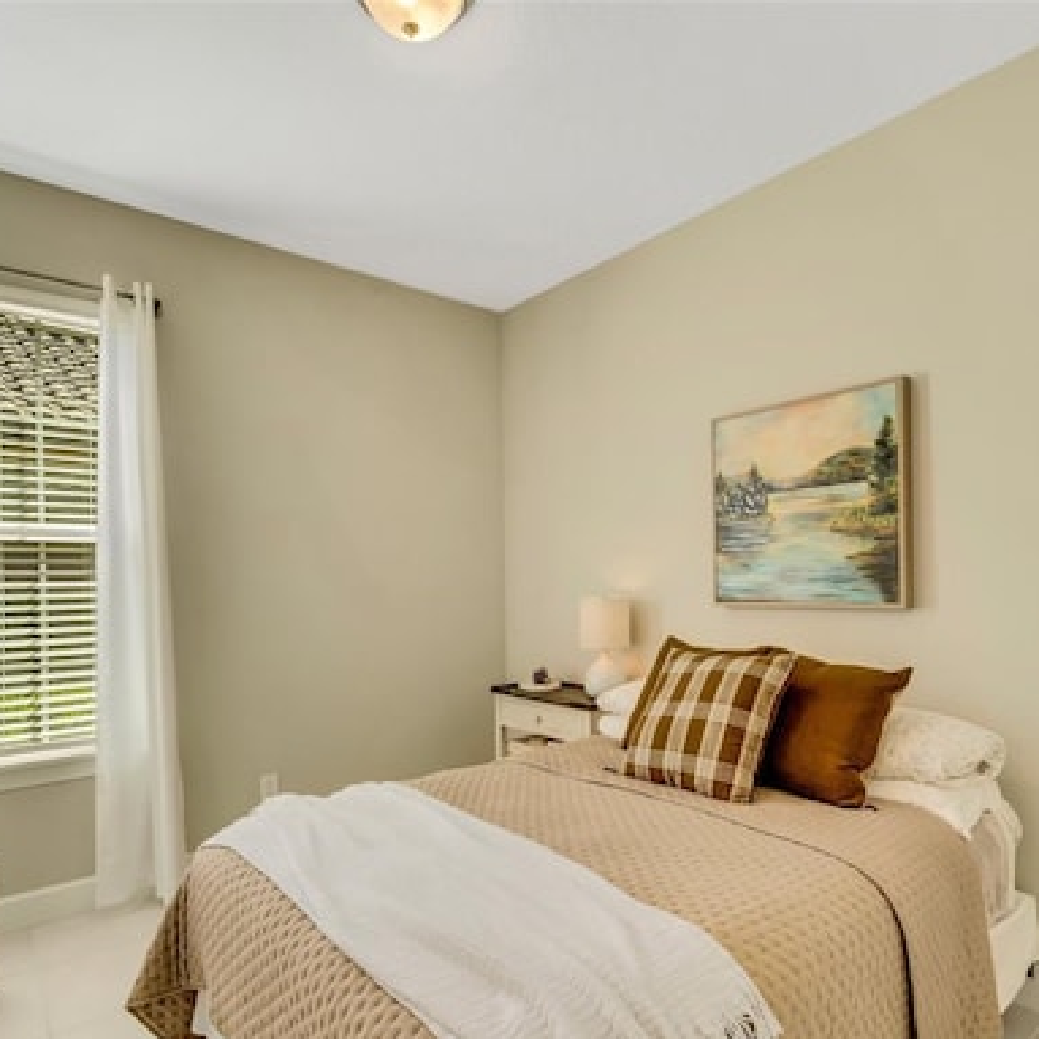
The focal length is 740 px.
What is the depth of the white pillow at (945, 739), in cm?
199.9
